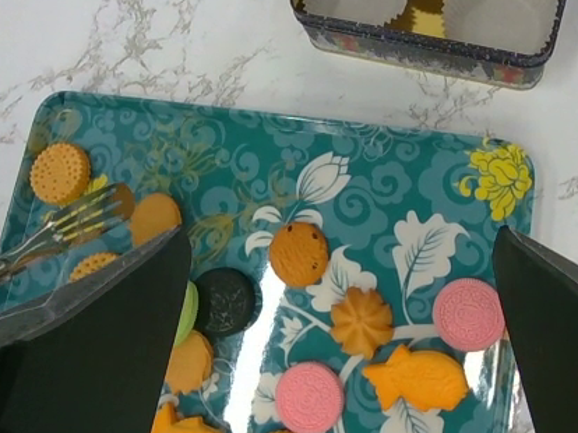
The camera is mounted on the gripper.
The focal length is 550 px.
Q: Which is nearer the right edge of the frame, the black cookie at column 228, row 298 or the white paper cup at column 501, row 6?
A. the black cookie
B. the white paper cup
A: B
Q: If one person said the white paper cup is left of the black cookie at column 228, row 298 and another said the black cookie at column 228, row 298 is left of the white paper cup, which claim would be wrong, the second claim or the first claim?
A. the first claim
B. the second claim
A: A
Q: To fix the centring error on the teal floral tray at column 411, row 207, should the camera be rotated left or right?
A. right
B. left
A: A
Q: Which side of the photo is the teal floral tray at column 411, row 207 not on, right or left?
A. left
B. right
A: A
